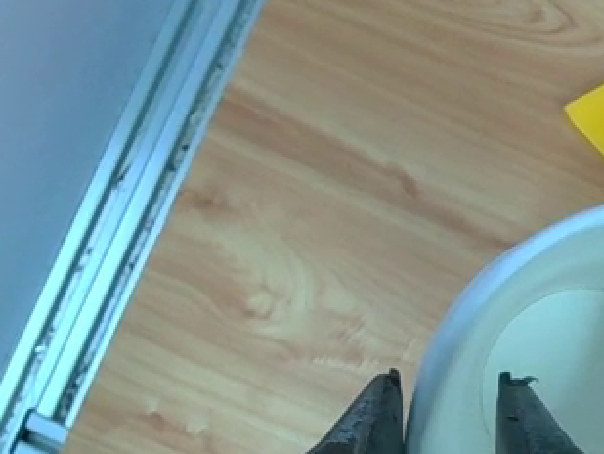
<question>Report the depth value at pixel (370, 204).</question>
<answer>45.6 centimeters</answer>
<question>Which is nearer in depth, pixel (423, 433) or pixel (126, 292)?</question>
<answer>pixel (423, 433)</answer>
<question>Find the depth of pixel (75, 10).</question>
<answer>45.0 centimeters</answer>
<question>Is pixel (421, 276) more remote from the camera than pixel (505, 276)?</question>
<answer>yep</answer>
<question>How far does pixel (186, 290) lie from the point of view of this shot?</question>
<answer>47.2 centimeters</answer>
